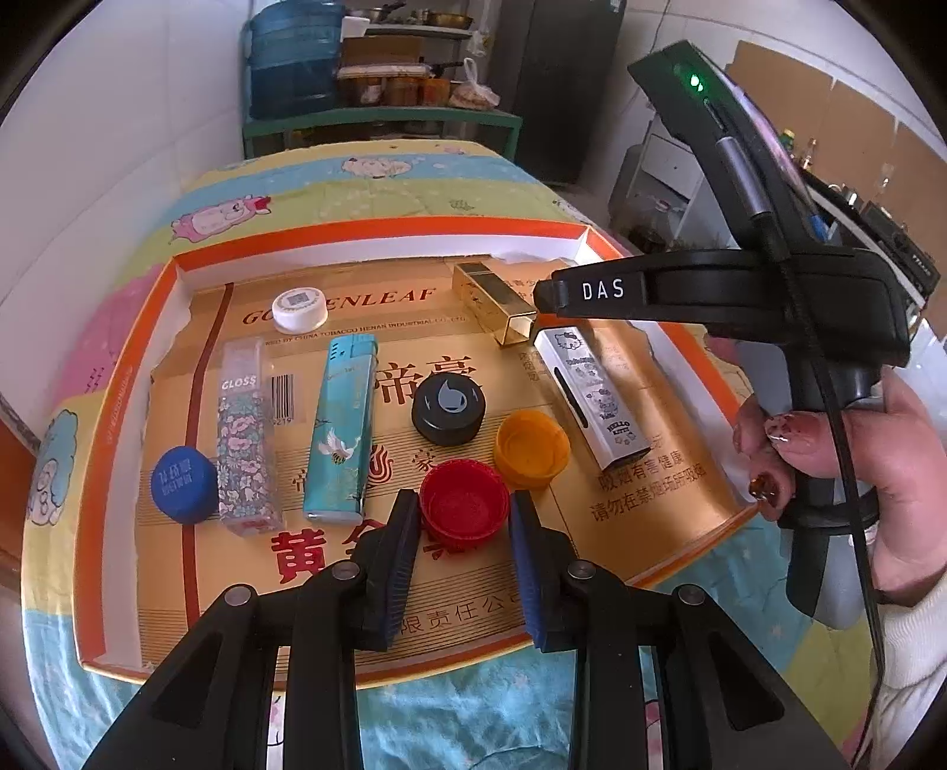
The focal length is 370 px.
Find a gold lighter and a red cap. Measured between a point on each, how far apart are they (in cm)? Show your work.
Gold lighter: at (501, 311), depth ≈ 17.8 cm
Red cap: at (465, 498), depth ≈ 12.9 cm
Difference in the image plane ≈ 8.2 cm
Depth difference = 17.8 − 12.9 = 4.9 cm
Total distance = √(difference in the image plane² + depth difference²) = √(8.2² + 4.9²) = 9.6 cm
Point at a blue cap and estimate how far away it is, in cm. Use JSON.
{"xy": [182, 477], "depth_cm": 10.3}
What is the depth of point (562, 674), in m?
0.098
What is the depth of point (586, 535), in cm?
13.3
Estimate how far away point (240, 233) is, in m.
0.244
